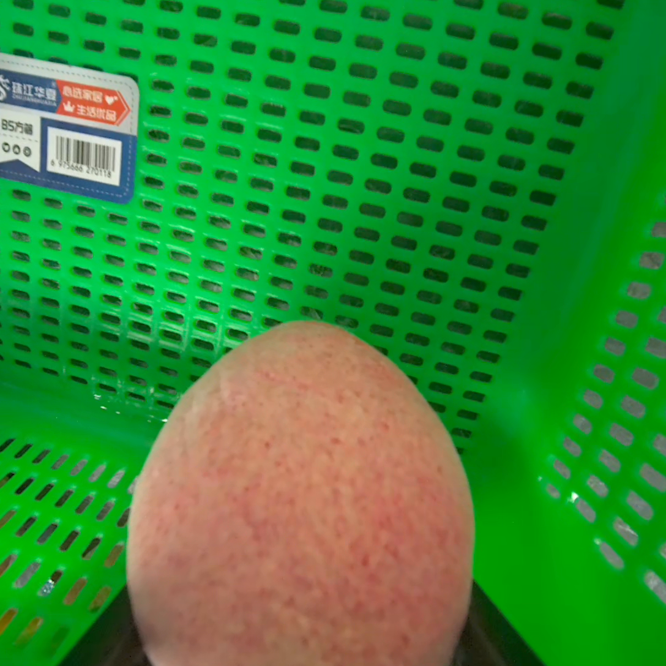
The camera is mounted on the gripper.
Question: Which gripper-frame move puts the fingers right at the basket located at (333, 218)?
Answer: 1.1 cm to the right, 6.6 cm up and 6.9 cm forward

